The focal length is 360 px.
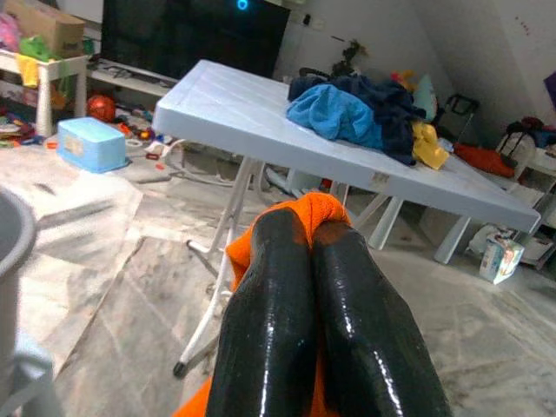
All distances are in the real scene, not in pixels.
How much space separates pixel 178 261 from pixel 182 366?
1.545 feet

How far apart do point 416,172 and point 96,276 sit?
1.04 meters

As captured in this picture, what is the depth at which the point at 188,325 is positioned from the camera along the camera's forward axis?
1.11 m

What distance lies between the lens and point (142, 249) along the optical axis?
1.36 metres

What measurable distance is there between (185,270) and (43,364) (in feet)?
2.40

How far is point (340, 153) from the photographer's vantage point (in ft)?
2.08

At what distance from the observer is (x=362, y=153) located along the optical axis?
2.270 feet

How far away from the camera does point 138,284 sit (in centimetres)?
119.7

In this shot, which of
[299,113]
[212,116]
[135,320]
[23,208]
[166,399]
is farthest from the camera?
[135,320]

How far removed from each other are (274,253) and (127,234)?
1.46m

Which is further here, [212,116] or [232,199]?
[232,199]

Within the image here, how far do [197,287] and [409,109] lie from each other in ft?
3.00

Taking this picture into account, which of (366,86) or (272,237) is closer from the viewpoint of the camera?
(272,237)

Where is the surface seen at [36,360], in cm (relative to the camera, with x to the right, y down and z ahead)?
(-41.3, 26.2, 59.7)

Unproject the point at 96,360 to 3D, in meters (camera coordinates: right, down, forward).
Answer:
(-0.484, 0.406, 0.930)

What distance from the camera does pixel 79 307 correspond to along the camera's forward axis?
3.438 ft

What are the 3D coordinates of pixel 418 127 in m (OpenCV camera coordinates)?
(0.310, -0.178, 0.787)

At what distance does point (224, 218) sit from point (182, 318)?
35.6 cm

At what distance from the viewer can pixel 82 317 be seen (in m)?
1.02

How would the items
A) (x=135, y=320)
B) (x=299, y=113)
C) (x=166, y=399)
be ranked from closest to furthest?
(x=299, y=113) < (x=166, y=399) < (x=135, y=320)

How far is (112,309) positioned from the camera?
1.08 m

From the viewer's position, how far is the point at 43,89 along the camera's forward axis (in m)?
1.79

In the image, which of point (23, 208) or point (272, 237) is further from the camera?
point (23, 208)
